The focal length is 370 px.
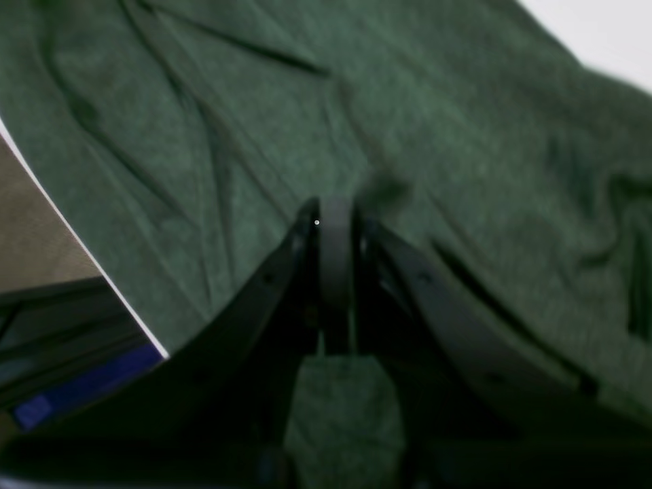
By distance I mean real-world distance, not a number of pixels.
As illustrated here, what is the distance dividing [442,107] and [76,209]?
16.3 centimetres

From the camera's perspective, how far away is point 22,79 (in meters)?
0.185

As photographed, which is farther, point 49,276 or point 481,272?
point 49,276

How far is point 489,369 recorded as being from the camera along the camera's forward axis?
0.189 ft

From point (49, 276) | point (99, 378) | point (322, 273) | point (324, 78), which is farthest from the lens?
point (49, 276)

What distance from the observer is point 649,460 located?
34 mm

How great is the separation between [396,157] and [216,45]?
9.1 centimetres

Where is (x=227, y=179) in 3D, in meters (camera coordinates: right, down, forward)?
(-0.040, -0.027, 0.161)

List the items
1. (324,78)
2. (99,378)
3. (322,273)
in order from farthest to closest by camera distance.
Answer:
1. (99,378)
2. (324,78)
3. (322,273)

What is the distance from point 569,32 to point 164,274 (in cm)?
18.5

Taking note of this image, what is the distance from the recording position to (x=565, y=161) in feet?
0.411

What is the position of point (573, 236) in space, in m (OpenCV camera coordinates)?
(0.089, -0.003, 0.125)

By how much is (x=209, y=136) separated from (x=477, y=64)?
11.1 centimetres

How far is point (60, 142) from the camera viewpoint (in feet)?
0.586

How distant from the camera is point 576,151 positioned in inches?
4.88

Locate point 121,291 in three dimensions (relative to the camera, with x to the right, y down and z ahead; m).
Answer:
(-0.090, 0.021, 0.175)

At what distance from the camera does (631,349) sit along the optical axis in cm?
12.2

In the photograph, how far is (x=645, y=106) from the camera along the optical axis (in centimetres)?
11.8

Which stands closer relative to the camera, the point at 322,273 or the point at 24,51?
the point at 322,273

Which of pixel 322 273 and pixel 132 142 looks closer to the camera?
pixel 322 273

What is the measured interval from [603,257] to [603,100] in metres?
0.056

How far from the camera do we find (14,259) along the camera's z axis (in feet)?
3.847

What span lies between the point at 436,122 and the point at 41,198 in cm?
129.8
